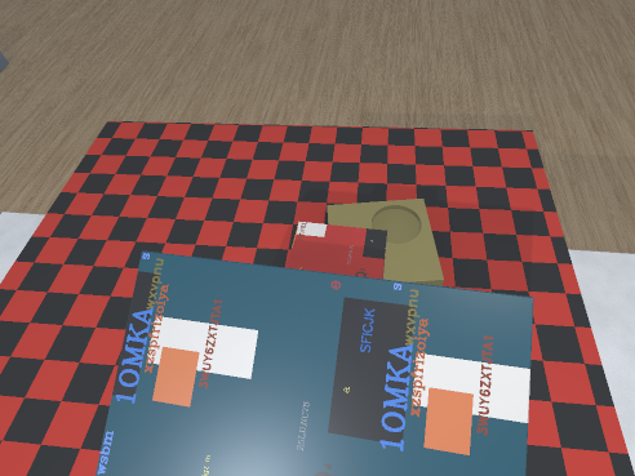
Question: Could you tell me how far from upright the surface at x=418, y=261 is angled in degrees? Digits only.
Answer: 90

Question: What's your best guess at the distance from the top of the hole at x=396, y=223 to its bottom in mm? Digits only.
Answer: 5

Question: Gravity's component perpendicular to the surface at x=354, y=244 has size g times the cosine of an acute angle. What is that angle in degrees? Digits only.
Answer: 0

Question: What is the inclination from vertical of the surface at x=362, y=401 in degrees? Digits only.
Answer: 63

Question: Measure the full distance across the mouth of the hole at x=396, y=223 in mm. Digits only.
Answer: 39

